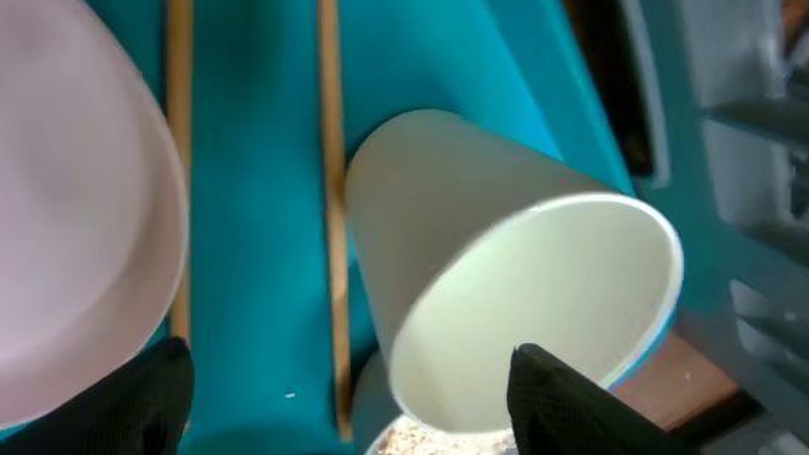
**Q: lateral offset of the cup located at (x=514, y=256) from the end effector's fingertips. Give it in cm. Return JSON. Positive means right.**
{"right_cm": 5.1}

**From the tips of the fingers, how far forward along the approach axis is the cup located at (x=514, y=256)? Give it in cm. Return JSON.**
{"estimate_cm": 5.4}

